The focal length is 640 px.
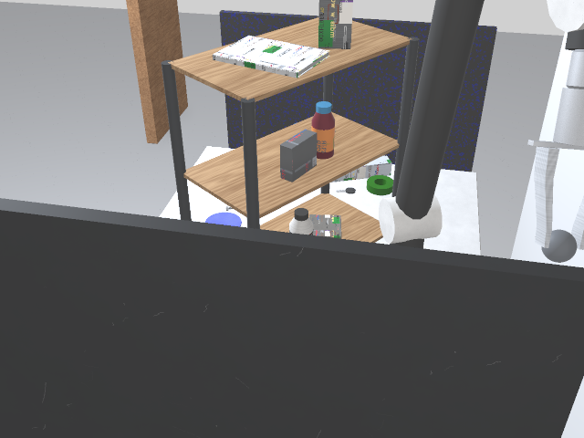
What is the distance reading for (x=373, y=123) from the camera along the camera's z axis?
75.35 inches

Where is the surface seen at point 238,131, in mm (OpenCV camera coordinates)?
(-169, -276, 2026)

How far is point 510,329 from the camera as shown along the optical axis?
591mm

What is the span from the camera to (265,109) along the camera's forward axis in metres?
1.96

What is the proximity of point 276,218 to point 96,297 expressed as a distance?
836 millimetres

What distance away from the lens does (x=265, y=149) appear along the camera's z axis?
1.32 meters

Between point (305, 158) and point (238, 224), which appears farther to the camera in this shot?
point (238, 224)

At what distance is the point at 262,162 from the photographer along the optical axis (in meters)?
1.27

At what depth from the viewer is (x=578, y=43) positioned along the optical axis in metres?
0.72

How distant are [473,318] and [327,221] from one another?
85.5cm

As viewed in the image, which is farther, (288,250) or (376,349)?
(376,349)

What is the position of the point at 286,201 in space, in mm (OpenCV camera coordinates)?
(-9, -32, 1154)

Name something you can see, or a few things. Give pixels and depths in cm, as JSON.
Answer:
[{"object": "ball", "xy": [560, 246], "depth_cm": 77.1}, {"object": "bottle", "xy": [324, 130], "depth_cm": 124.4}, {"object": "book", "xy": [272, 56], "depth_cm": 111.3}, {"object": "box", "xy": [298, 155], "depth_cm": 119.1}]

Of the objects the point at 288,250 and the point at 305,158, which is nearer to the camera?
the point at 288,250

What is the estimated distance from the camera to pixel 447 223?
1.49m

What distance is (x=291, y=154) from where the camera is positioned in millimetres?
1173

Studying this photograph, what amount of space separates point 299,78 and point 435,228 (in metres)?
0.41

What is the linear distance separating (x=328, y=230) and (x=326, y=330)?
30.54 inches
